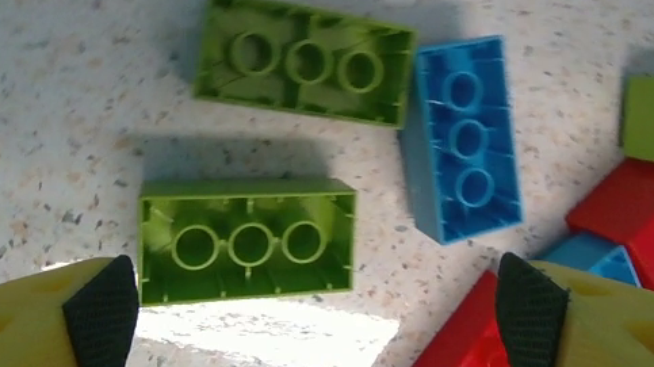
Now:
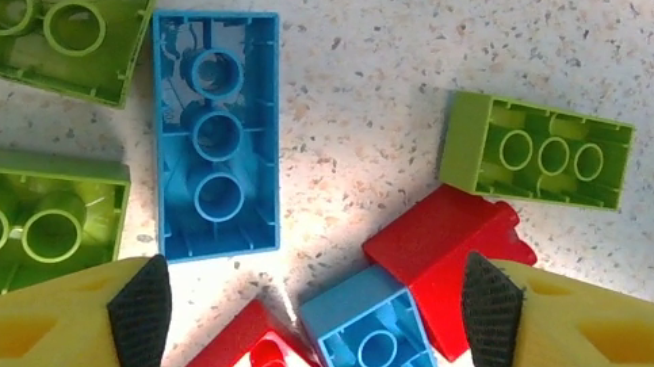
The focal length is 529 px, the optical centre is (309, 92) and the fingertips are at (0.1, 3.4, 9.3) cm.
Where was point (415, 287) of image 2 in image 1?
[632, 244]
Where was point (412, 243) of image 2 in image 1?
[616, 209]
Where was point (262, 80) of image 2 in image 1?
[493, 90]
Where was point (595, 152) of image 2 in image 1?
out of view
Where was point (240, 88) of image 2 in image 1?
[480, 99]
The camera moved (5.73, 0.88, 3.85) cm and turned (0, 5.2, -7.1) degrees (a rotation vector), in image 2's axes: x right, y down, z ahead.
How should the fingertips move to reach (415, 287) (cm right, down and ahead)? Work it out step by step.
Same point in image 1: (632, 244)
Lens distortion: small
With the camera's turn undone = (632, 244) rotated by (0, -5.2, 7.1) degrees = (550, 271)
Disparity in x = 550 - 415 = 135 px
Pixels from centre = 550 - 309 = 241 px
Depth = (focal length · move right - pixels from centre · move ahead) / disparity = (529 · 5.73 - 241 · 3.85) / 135 = (3031.17 - 927.85) / 135 = 2103.32 / 135 = 15.6 cm
Right of the camera = (x - centre x) · depth / focal length = (415 - 309) · 15.6 / 529 = 3.1 cm
Down from the camera = (y - centre y) · depth / focal length = (287 - 92) · 15.6 / 529 = 5.8 cm
From the fingertips = (right, down, depth) - fingertips = (3.1, 5.8, 15.6) - (0.1, 3.4, 9.3) = (3.0, 2.4, 6.3) cm
Between the fingers? no
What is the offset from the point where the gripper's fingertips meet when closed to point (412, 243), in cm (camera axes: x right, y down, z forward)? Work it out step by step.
Same point in image 1: (616, 209)
Lens distortion: small
With the camera's turn undone = (616, 209) rotated by (0, -5.2, 7.1) degrees = (539, 236)
Disparity in x = 539 - 412 = 127 px
Pixels from centre = 539 - 309 = 230 px
Depth = (focal length · move right - pixels from centre · move ahead) / disparity = (529 · 5.73 - 230 · 3.85) / 127 = (3031.17 - 885.5) / 127 = 2145.67 / 127 = 16.9 cm
Right of the camera = (x - centre x) · depth / focal length = (412 - 309) · 16.9 / 529 = 3.3 cm
Down from the camera = (y - centre y) · depth / focal length = (243 - 92) · 16.9 / 529 = 4.8 cm
From the fingertips = (right, down, depth) - fingertips = (3.3, 4.8, 16.9) - (0.1, 3.4, 9.3) = (3.2, 1.4, 7.6) cm
Between the fingers? no
